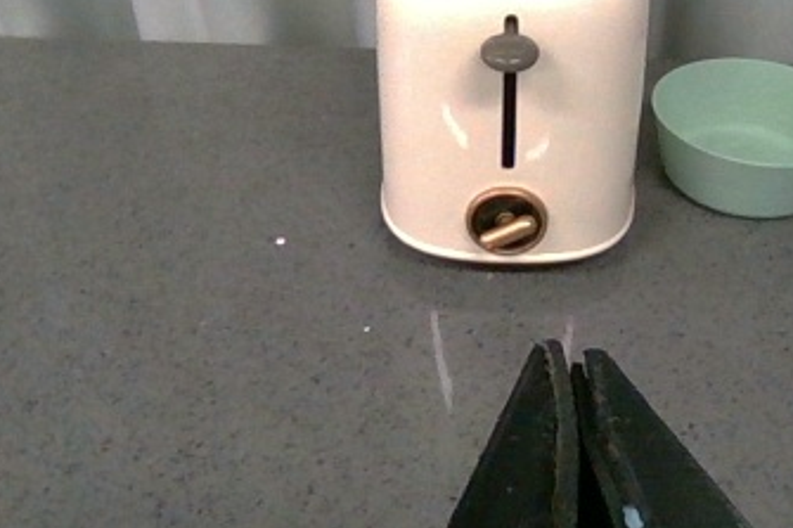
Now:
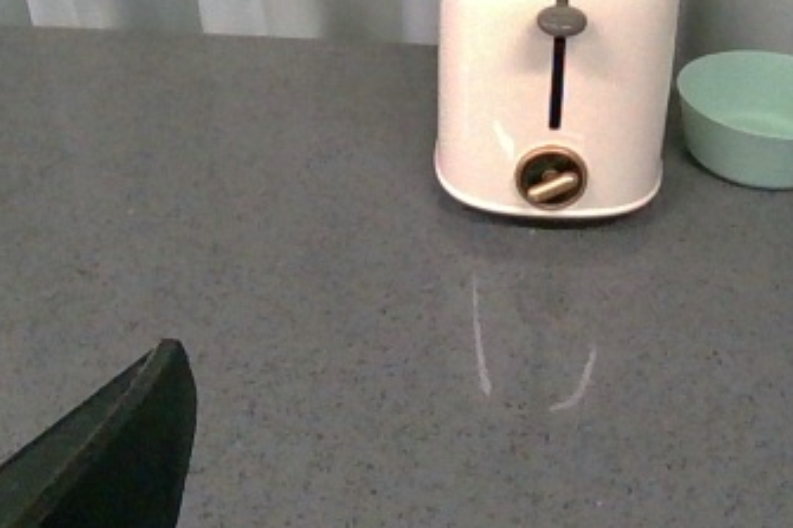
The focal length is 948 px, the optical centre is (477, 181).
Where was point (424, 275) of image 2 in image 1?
[365, 334]
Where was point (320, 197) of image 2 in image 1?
[254, 237]
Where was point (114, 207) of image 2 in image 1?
[24, 253]
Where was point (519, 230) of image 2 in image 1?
[474, 275]
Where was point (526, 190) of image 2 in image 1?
[479, 235]
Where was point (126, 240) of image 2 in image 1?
[33, 295]
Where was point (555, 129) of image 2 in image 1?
[508, 168]
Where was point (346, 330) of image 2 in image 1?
[273, 405]
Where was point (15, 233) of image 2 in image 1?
out of view
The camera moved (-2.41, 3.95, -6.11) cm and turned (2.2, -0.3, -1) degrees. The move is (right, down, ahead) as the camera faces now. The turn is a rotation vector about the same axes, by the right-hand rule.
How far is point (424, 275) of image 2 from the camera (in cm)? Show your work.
Match in image 1: (365, 334)
Lens distortion: small
With the camera's turn undone = (365, 334) rotated by (-2.2, 0.3, 1) degrees = (366, 370)
Disparity in y = 370 - 275 = 95 px
Pixels from centre = 370 - 181 = 189 px
Depth = (focal length * move down - pixels from centre * move ahead) / disparity = (948 * 3.95 - 189 * (-6.11)) / 95 = (3744.6 - (-1154.79)) / 95 = 4899.39 / 95 = 51.6 cm
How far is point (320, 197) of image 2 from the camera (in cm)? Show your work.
Match in image 1: (254, 237)
Lens distortion: small
With the camera's turn undone = (254, 237) rotated by (-2.2, 0.3, 1) degrees = (257, 270)
Disparity in y = 270 - 197 = 73 px
Pixels from centre = 270 - 181 = 89 px
Depth = (focal length * move down - pixels from centre * move ahead) / disparity = (948 * 3.95 - 89 * (-6.11)) / 73 = (3744.6 - (-543.79)) / 73 = 4288.39 / 73 = 58.7 cm
